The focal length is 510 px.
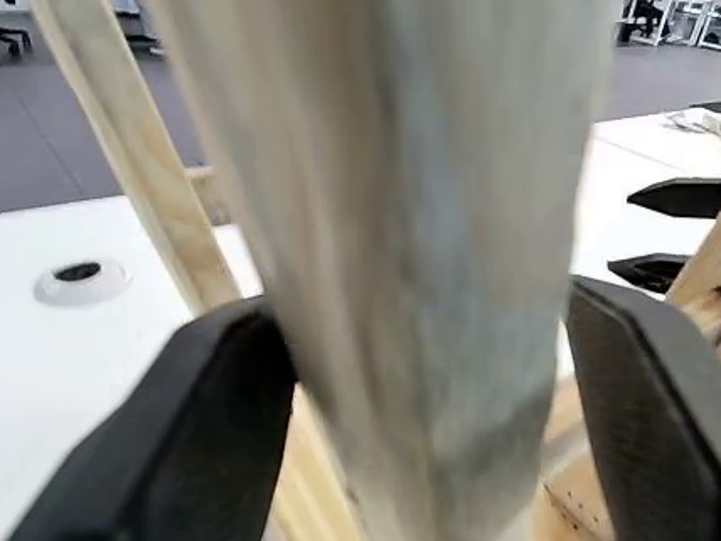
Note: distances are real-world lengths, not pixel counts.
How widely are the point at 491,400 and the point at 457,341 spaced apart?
1.4cm

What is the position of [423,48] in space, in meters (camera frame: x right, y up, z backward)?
(0.006, 0.019, -0.044)

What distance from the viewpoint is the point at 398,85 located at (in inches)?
1.80

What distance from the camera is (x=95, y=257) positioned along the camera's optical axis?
1.313ft

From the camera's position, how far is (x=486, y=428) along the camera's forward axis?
0.07 meters

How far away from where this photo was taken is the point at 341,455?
3.41 inches

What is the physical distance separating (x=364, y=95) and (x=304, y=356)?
4.5cm

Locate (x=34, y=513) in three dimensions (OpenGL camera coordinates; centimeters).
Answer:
(-3.4, -2.5, -5.5)

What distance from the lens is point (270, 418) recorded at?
0.08 metres

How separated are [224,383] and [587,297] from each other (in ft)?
0.18

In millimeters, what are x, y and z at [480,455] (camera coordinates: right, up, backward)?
(18, -27, -73)

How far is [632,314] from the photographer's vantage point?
0.226 ft

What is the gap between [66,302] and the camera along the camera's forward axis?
1.161 feet

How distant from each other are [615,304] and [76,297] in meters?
0.37

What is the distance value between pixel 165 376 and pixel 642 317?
0.06m

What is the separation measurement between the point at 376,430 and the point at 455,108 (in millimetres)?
46

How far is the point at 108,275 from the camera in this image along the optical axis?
0.38m

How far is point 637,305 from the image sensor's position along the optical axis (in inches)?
2.79
